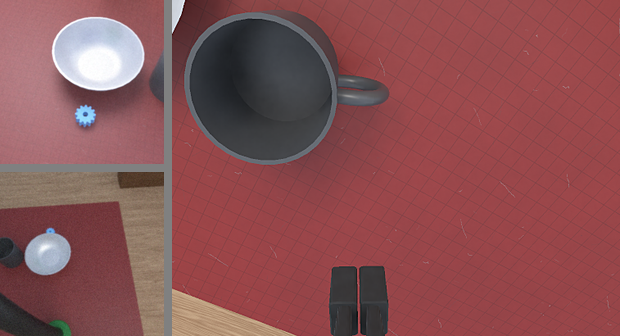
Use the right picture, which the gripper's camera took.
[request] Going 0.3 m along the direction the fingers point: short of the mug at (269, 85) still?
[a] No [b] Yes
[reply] [a] No
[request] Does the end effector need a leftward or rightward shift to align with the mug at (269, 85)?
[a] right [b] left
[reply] [b] left
